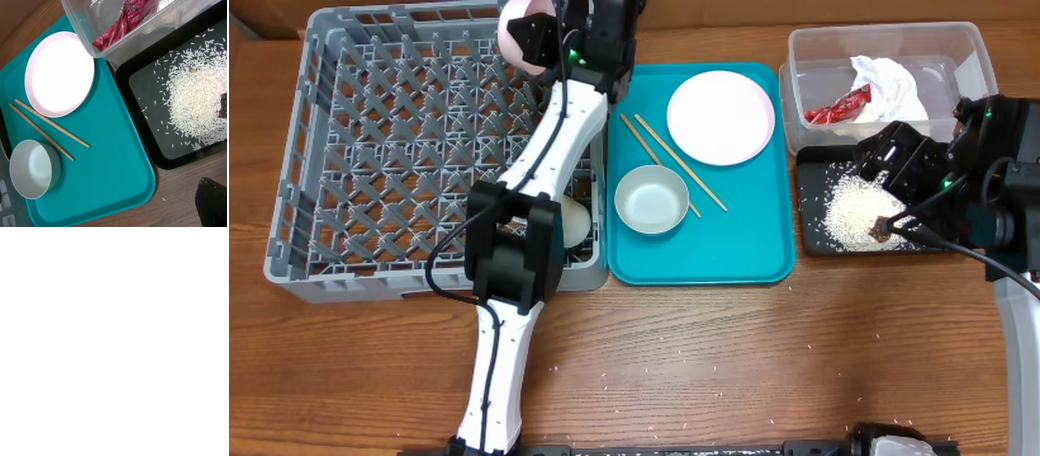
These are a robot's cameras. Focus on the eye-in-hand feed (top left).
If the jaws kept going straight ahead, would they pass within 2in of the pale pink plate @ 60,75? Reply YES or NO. NO.
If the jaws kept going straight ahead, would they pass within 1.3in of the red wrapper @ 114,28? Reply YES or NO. NO.
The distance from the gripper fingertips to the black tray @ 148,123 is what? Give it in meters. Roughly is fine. 0.28m.
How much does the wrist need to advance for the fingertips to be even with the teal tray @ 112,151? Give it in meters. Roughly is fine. 0.25m.
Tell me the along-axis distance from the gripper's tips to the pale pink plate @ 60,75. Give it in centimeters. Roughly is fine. 37cm.
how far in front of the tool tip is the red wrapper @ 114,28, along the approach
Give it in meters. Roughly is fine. 0.27m.
